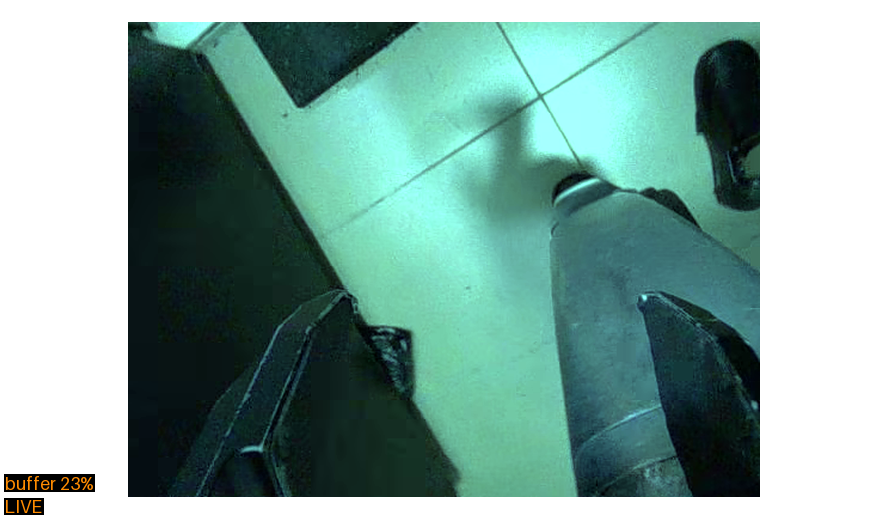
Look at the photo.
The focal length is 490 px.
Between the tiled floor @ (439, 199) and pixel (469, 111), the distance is 11.7 centimetres.
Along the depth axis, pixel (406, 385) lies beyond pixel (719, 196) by 14.9 centimetres.
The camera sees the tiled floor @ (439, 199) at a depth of 63.0 centimetres.
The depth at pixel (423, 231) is 64.2 centimetres.
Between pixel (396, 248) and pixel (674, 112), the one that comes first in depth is pixel (674, 112).
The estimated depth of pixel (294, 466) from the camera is 7.6 centimetres.
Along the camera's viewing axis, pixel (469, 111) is 59.2 centimetres out.
